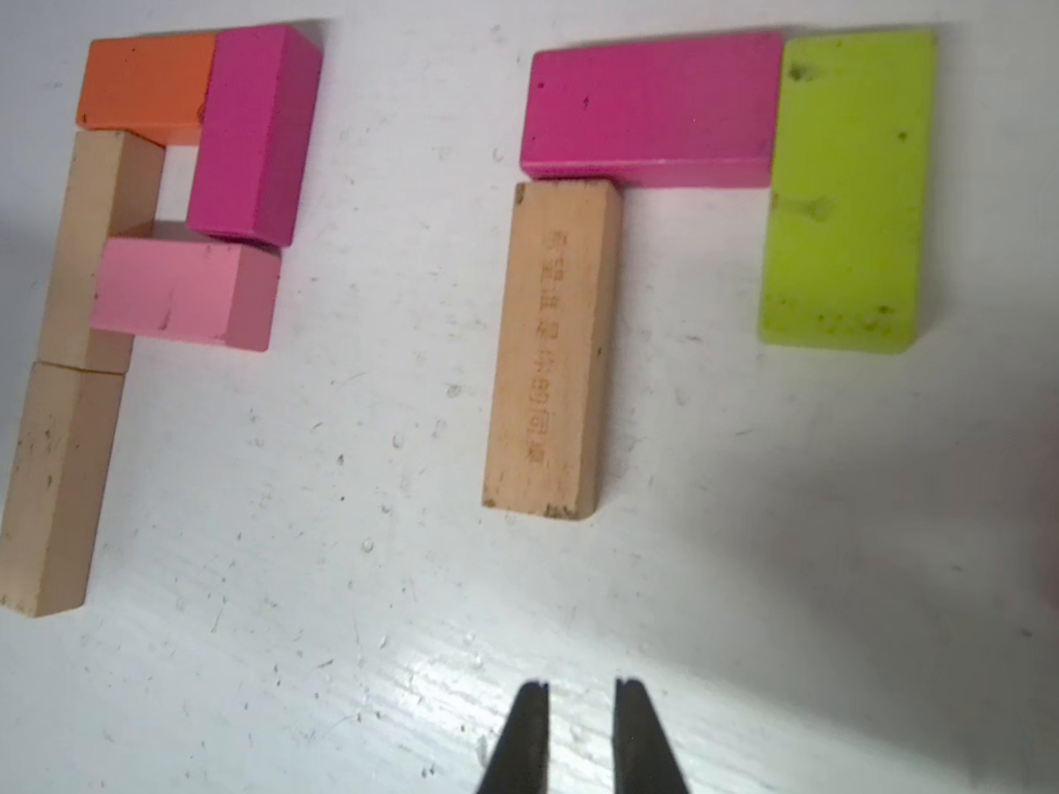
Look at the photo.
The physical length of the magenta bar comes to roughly 6 centimetres.
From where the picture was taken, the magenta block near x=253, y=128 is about 17 centimetres away.
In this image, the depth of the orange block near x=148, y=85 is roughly 19 centimetres.
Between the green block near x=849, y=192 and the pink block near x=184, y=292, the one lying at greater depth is the pink block.
